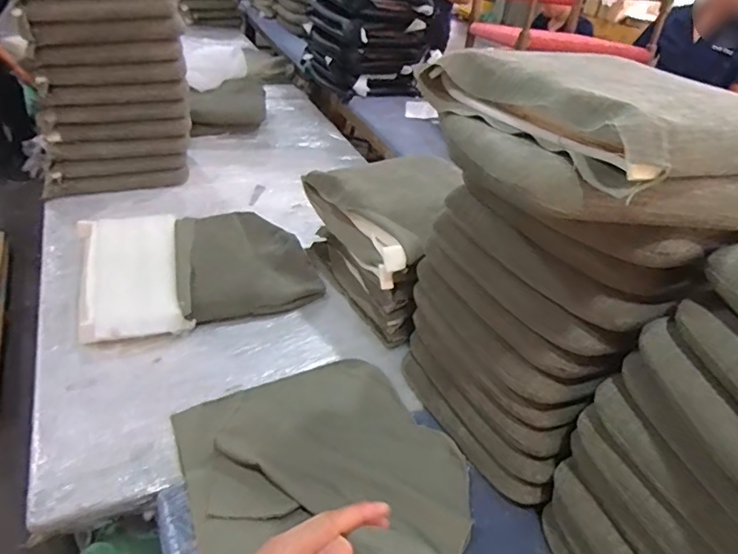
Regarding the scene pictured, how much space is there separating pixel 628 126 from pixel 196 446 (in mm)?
882

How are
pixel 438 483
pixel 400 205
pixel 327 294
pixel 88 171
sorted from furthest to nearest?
pixel 88 171 → pixel 327 294 → pixel 400 205 → pixel 438 483

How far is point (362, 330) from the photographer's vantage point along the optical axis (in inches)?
51.88

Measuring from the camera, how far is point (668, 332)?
65.1 cm

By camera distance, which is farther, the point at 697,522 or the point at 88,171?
the point at 88,171

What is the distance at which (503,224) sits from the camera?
83.7 cm

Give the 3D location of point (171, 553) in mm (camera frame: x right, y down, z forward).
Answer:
(-324, 451, 826)

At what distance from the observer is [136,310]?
119.8 cm

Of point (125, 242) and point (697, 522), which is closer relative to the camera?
point (697, 522)

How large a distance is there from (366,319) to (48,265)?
90.9cm

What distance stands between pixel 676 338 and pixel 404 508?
0.574 metres

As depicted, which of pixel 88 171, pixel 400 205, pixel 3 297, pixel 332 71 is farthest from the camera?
pixel 332 71

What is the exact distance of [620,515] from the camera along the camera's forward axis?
746 mm

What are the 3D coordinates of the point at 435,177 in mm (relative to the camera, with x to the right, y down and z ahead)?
(178, -266, 1356)

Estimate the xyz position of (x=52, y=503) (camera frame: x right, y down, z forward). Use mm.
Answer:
(-548, 391, 874)

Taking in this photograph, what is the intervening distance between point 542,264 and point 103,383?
3.041 feet

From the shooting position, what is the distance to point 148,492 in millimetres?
911

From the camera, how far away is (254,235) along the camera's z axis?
5.102 ft

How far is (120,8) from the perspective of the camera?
145.1 centimetres

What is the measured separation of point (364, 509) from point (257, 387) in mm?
739

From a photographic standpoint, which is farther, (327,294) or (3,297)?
(3,297)

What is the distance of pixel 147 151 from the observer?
5.610 ft

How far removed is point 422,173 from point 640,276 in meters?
0.782
